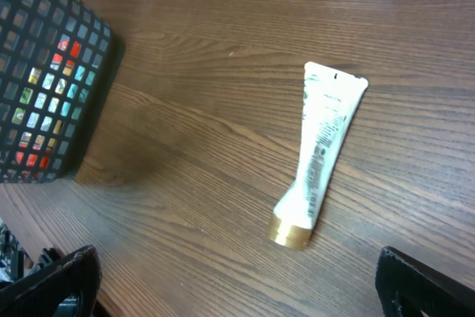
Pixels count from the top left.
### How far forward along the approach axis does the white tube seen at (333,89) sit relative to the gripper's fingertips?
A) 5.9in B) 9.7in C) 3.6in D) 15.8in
B

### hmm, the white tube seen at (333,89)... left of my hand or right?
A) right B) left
A

